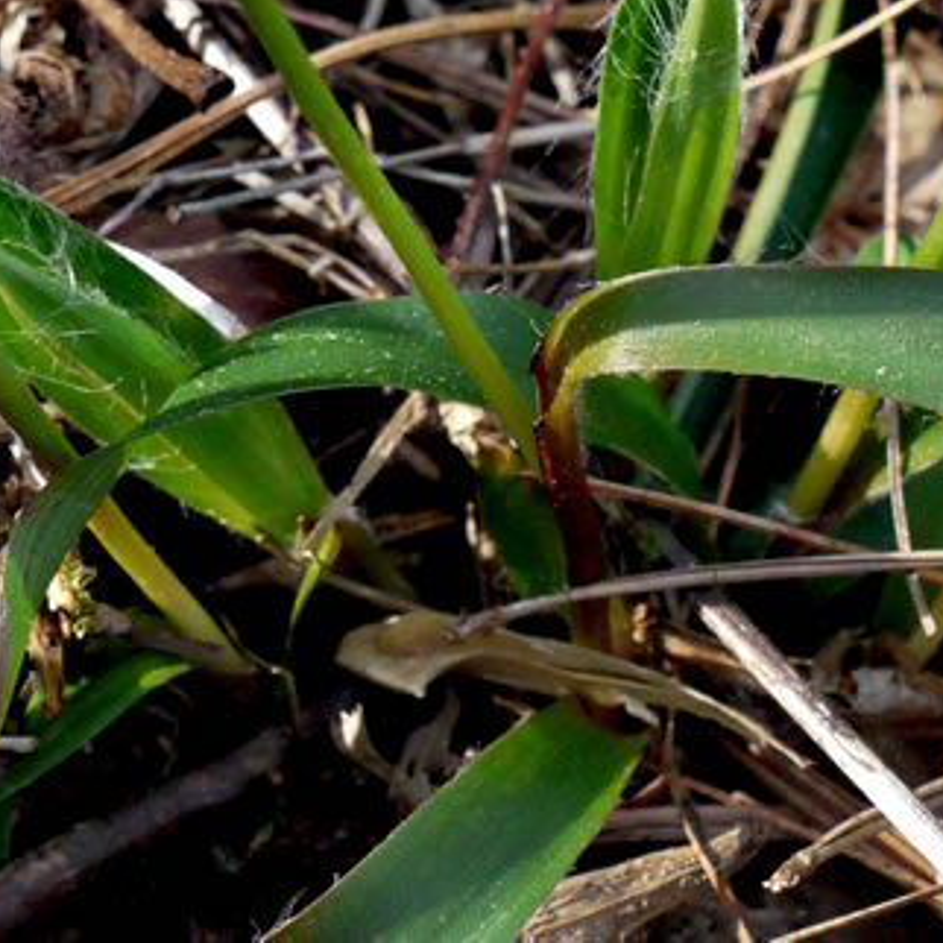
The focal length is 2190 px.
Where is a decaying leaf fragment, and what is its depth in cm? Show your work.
Position in the image: (522, 666)
Endpoints: (347, 636), (798, 759)
Apparent span = √((798 − 347)² + (759 − 636)²) = 467 px
True span ≈ 3.0 cm
Distance = focal length × true span ÷ apparent span = 2190 × 3.0 ÷ 467 = 14.1 cm
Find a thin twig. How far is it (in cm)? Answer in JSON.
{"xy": [885, 566], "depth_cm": 13.8}
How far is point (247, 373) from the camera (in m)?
0.127
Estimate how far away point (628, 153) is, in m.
0.147
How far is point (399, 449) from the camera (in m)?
0.158
